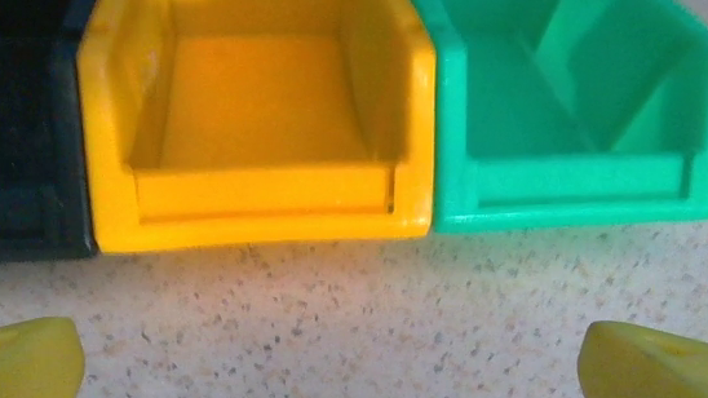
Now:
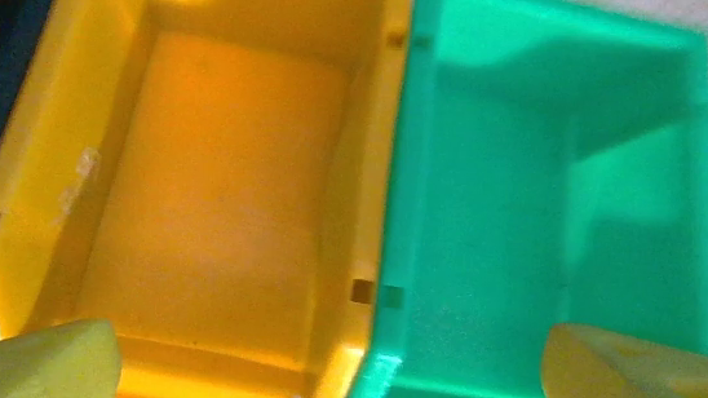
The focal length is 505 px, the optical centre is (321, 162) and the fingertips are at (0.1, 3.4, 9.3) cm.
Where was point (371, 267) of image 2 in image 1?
[414, 17]
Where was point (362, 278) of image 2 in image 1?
[410, 23]
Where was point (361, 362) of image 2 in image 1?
[435, 63]
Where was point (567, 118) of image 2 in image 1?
[514, 31]
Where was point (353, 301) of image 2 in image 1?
[410, 33]
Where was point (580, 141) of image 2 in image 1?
[530, 36]
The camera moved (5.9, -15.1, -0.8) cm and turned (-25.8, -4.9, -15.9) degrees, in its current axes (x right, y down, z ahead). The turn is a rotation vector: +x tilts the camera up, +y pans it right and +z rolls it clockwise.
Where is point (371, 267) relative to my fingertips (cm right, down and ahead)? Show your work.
Match in image 1: (414, 17)
Lens distortion: small
Without the rotation = (414, 17) rotated by (25.8, 4.9, 15.9) degrees = (577, -242)
Disparity in y = -242 - 267 = -509 px
Pixels from centre = -242 - 162 = -404 px
Depth = (focal length * move down - pixels from centre * move ahead) / disparity = (505 * (-15.1) - (-404) * (-0.8)) / (-509) = (-7625.5 - 323.2) / (-509) = -7948.7 / (-509) = 15.6 cm
Right of the camera = (x - centre x) * depth / focal length = (371 - 321) * 15.6 / 505 = 1.5 cm
Down from the camera = (y - centre y) * depth / focal length = (267 - 162) * 15.6 / 505 = 3.2 cm
From the fingertips = (right, down, depth) - fingertips = (1.5, 3.2, 15.6) - (0.1, 3.4, 9.3) = (1.4, -0.2, 6.3) cm
Would closing now pinch that exact spot? no
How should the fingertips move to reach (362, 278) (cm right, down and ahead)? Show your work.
Match in image 1: (410, 23)
Lens distortion: small
Without the rotation = (410, 23) rotated by (25.8, 4.9, 15.9) degrees = (569, -234)
Disparity in y = -234 - 278 = -512 px
Pixels from centre = -234 - 162 = -396 px
Depth = (focal length * move down - pixels from centre * move ahead) / disparity = (505 * (-15.1) - (-396) * (-0.8)) / (-512) = (-7625.5 - 316.8) / (-512) = -7942.3 / (-512) = 15.5 cm
Right of the camera = (x - centre x) * depth / focal length = (362 - 321) * 15.5 / 505 = 1.3 cm
Down from the camera = (y - centre y) * depth / focal length = (278 - 162) * 15.5 / 505 = 3.6 cm
From the fingertips = (right, down, depth) - fingertips = (1.3, 3.6, 15.5) - (0.1, 3.4, 9.3) = (1.2, 0.2, 6.2) cm
Would closing now pinch that exact spot? no
